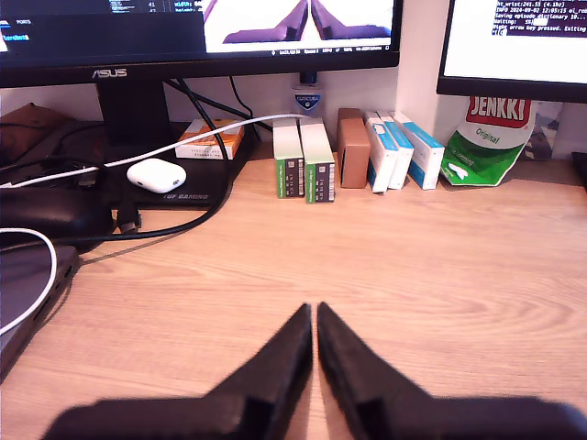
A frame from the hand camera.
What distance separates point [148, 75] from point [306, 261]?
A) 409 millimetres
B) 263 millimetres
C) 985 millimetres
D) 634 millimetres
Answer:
B
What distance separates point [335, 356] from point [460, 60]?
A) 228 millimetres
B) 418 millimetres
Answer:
B
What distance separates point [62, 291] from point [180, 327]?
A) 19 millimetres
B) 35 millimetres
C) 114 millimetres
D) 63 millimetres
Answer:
C
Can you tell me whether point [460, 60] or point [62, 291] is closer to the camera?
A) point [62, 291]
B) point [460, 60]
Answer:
A
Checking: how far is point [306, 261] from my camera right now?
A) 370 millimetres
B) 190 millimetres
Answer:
A
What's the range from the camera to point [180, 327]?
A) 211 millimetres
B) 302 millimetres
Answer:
B
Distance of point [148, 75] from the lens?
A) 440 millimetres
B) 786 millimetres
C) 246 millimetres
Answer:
A
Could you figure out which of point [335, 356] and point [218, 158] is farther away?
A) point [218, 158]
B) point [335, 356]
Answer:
A
